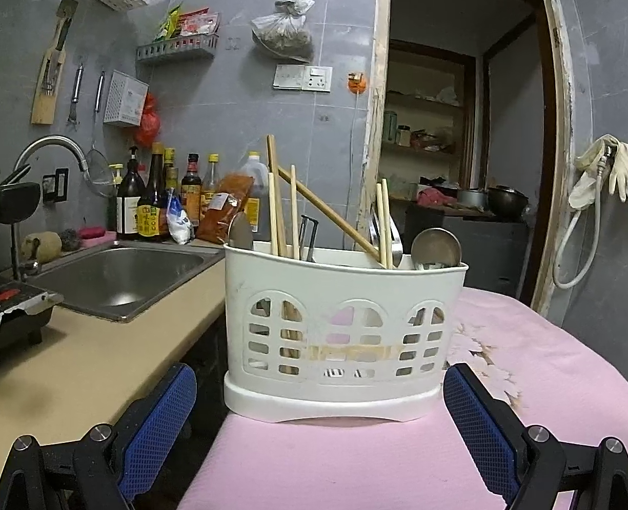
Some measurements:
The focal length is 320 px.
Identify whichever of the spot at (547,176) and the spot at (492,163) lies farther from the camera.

spot at (492,163)

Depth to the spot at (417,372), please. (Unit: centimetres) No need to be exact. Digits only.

22

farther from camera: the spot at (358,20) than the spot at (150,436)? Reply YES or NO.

YES

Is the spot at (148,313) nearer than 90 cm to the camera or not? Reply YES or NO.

YES

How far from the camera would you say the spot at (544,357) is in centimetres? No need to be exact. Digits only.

33

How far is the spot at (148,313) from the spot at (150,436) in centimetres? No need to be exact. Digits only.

34

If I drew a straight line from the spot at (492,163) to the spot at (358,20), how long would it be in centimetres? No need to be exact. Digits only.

137

